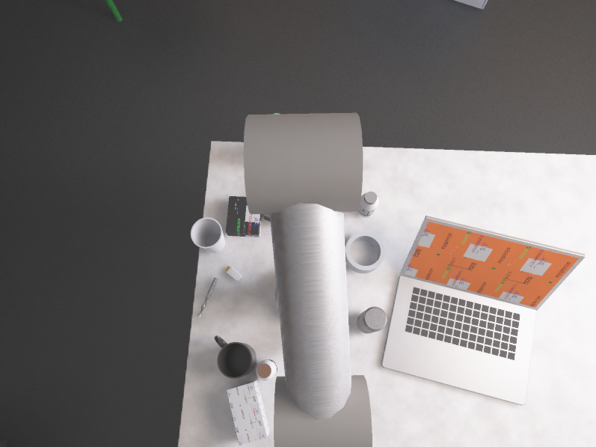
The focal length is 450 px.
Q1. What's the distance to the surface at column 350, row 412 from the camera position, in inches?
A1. I'd say 21.7 inches.

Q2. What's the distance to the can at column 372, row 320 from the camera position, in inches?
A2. I'd say 38.8 inches.

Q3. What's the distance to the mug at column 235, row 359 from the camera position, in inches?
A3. I'd say 43.0 inches.

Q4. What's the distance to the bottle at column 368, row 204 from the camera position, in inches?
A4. I'd say 43.8 inches.

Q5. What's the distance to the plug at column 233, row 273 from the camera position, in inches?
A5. I'd say 45.0 inches.

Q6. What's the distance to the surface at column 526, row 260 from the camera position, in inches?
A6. I'd say 39.5 inches.

